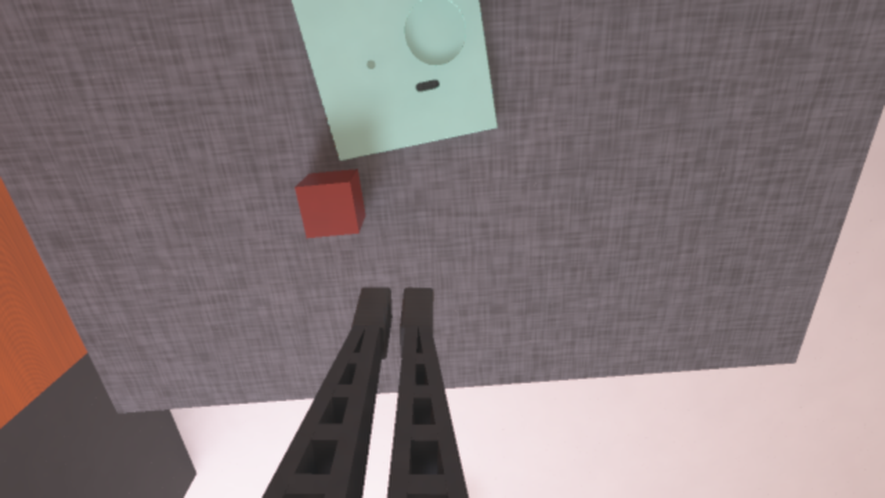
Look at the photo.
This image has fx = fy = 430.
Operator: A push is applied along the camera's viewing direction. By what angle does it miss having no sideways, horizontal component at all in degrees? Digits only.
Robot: 24
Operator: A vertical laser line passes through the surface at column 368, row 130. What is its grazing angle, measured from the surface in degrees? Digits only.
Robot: 90
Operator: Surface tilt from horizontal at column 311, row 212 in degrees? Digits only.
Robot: 0
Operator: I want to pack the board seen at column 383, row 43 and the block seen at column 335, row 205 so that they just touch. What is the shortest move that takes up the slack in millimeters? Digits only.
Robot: 11
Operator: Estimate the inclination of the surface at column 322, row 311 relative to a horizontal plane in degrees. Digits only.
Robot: 0
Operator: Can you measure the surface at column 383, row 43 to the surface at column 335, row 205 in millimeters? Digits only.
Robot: 136
